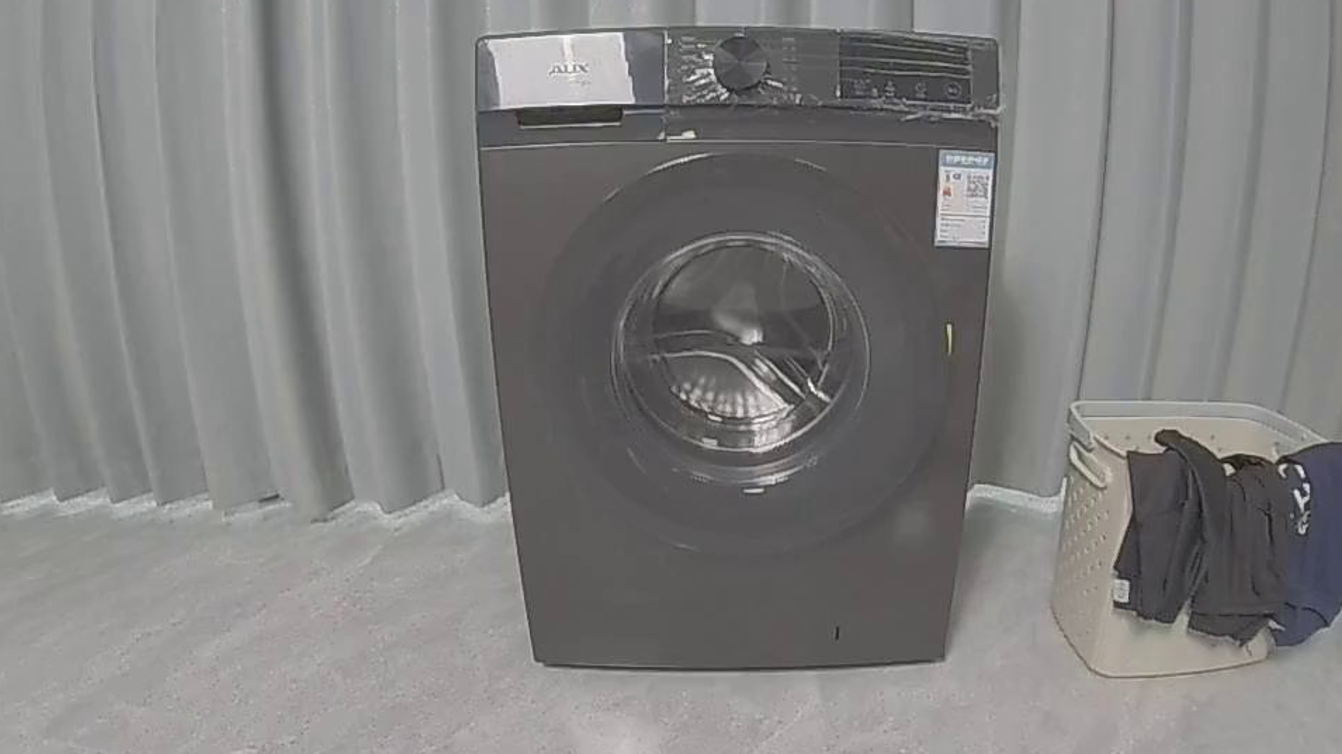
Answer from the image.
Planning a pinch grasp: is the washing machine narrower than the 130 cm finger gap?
yes

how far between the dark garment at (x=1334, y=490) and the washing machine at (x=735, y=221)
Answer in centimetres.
Close to 85.1 cm.

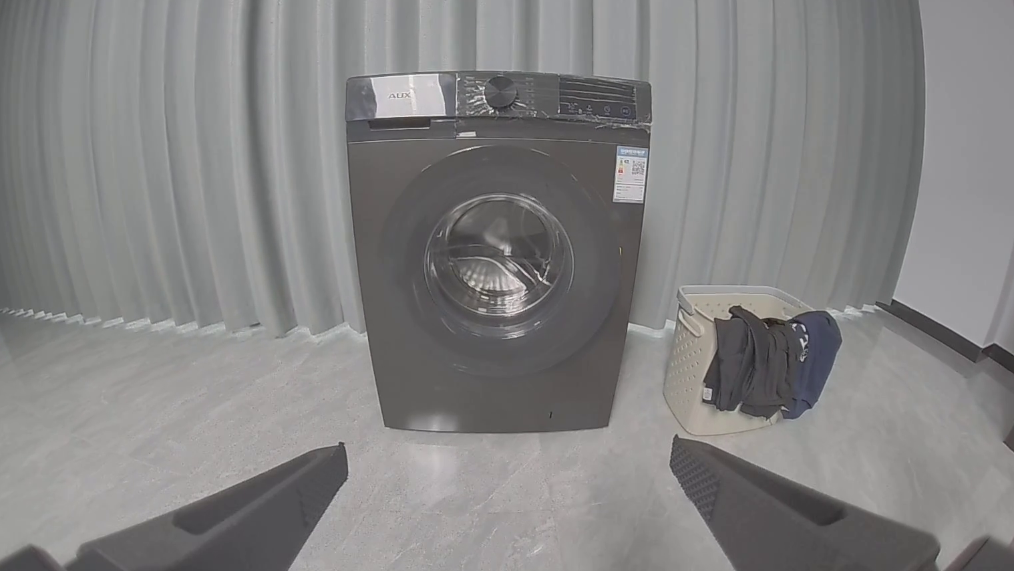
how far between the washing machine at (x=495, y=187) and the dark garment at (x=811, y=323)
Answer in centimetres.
Close to 82.0 cm.

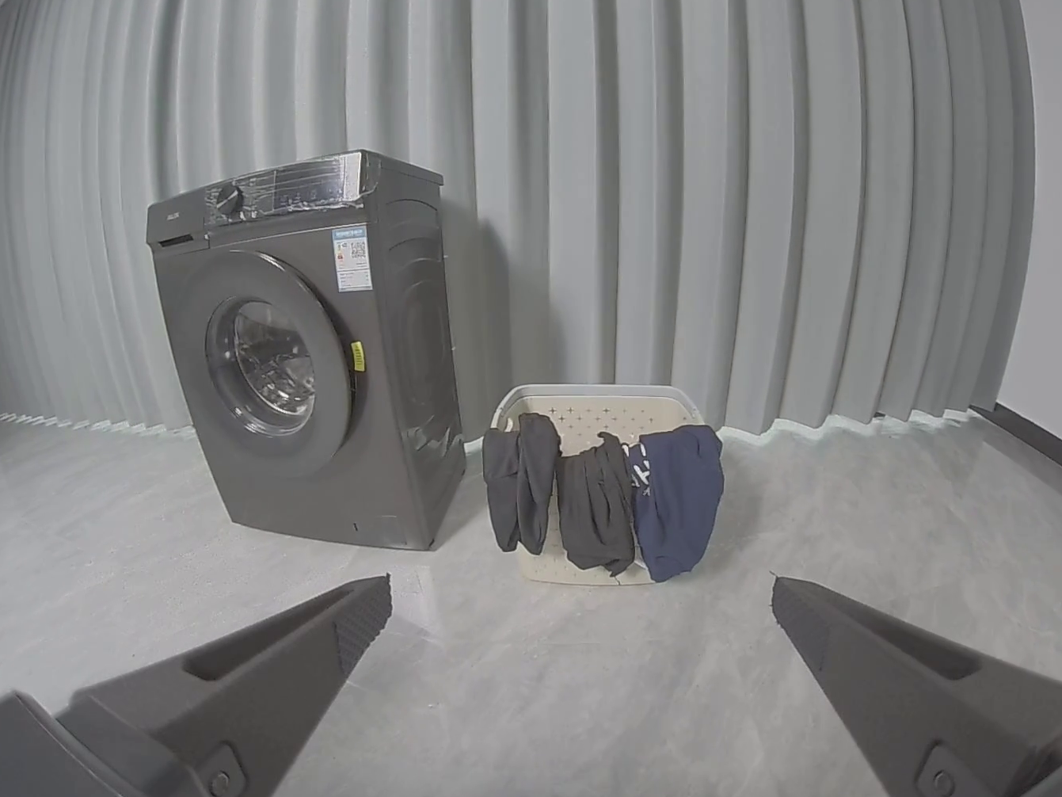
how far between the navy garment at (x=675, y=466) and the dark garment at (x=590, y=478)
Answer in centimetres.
Close to 13.6 cm.

